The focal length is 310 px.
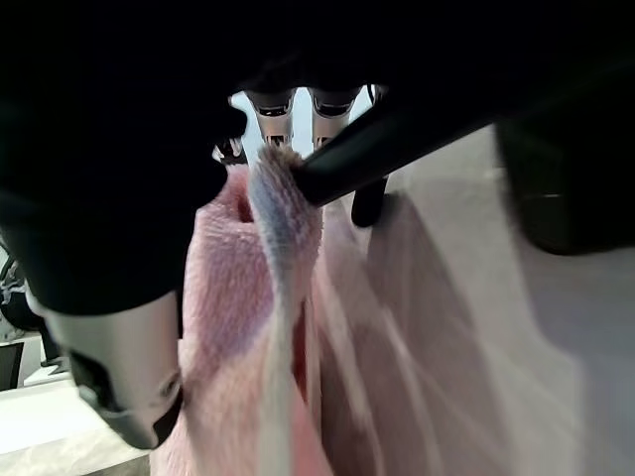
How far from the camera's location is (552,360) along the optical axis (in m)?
0.102

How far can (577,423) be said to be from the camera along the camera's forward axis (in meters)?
0.095

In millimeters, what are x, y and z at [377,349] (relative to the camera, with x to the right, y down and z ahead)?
(41, 53, 171)

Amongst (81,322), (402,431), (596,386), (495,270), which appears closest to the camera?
(81,322)

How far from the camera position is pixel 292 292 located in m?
0.122

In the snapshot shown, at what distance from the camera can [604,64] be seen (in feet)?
0.231

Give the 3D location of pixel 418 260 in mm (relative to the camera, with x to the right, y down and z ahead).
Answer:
(55, 4, 148)

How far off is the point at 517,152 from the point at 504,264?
0.131 feet

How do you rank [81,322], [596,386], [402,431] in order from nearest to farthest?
[81,322], [596,386], [402,431]

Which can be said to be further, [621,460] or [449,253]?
[449,253]

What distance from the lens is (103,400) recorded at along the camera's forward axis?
0.279 feet

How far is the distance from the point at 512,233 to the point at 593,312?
0.110 ft

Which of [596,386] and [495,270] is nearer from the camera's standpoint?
[596,386]

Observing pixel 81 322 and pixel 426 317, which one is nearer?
pixel 81 322

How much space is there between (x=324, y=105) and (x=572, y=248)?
11.1 cm

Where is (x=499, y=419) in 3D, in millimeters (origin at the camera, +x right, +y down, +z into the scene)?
(72, 62, 115)

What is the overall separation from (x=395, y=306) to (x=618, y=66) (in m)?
0.117

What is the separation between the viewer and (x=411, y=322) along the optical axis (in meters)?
0.152

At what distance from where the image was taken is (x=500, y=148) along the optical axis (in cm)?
11.7

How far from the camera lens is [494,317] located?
0.118m

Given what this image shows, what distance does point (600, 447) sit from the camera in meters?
0.089

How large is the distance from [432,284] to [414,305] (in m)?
0.015
